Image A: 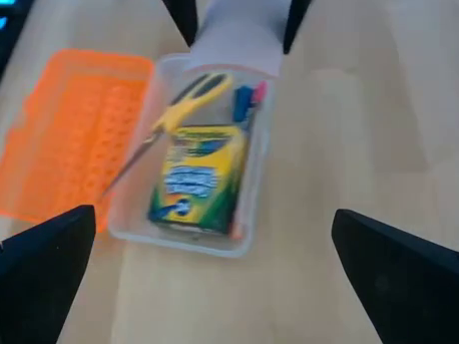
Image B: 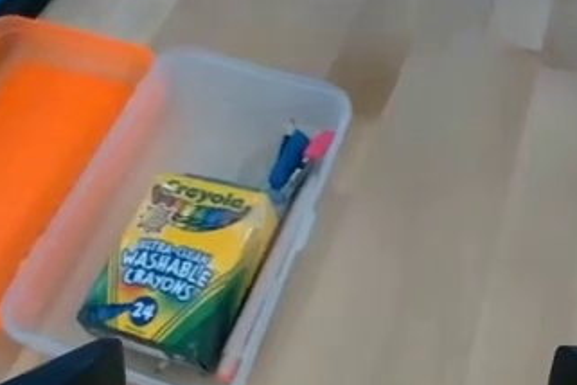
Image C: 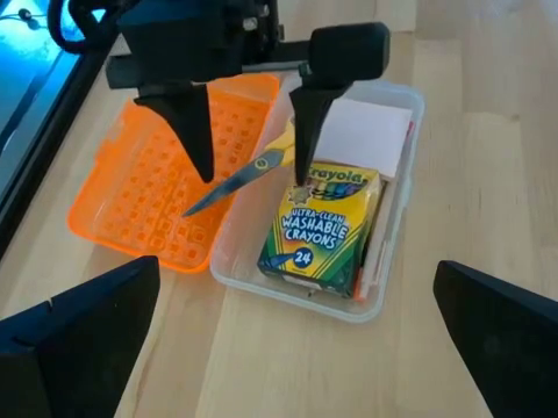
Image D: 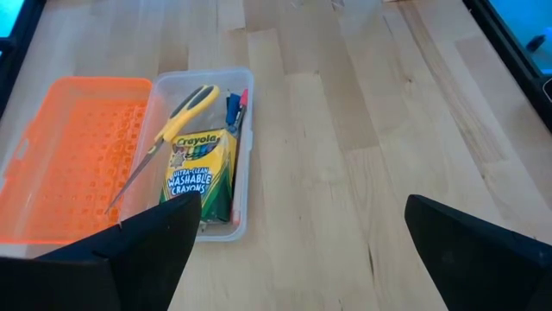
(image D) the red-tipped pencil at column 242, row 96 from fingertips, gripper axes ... 5.6cm left, 0.8cm up and 26.5cm forward
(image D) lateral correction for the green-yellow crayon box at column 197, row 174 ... Left
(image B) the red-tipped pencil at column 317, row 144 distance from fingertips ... 27.0cm
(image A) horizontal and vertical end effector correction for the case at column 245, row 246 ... 4.4cm right and 11.3cm down
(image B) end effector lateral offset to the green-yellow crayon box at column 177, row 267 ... 6.8cm left
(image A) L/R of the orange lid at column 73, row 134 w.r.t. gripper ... Left
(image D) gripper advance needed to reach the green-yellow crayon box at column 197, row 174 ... 17.1cm
